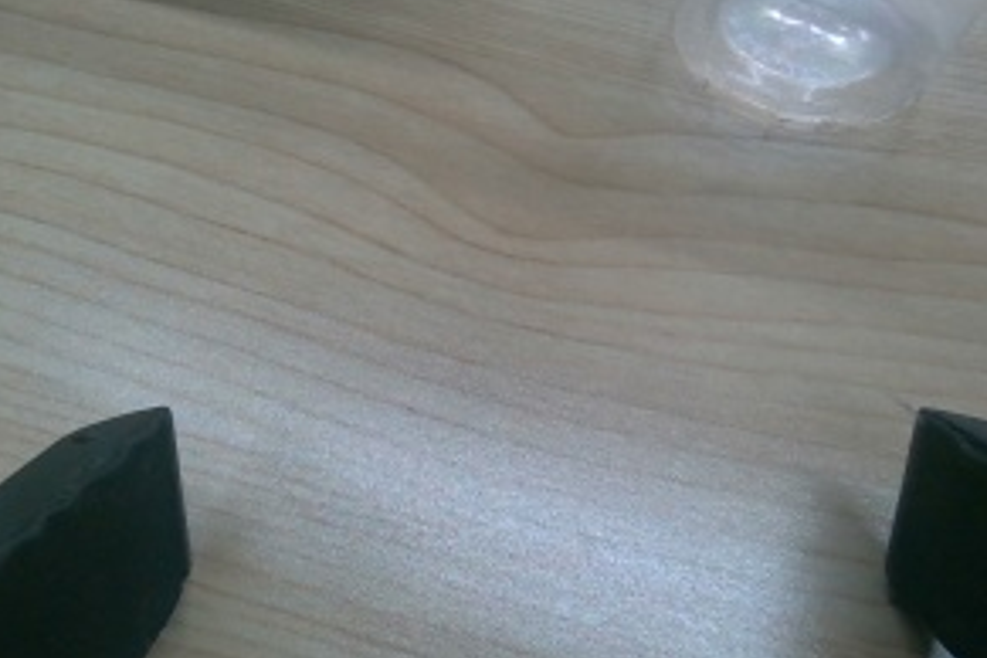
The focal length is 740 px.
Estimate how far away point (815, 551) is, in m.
0.098
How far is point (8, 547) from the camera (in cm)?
5.7
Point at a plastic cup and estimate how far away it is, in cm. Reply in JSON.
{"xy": [822, 52], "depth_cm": 14.0}
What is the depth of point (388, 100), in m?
0.137
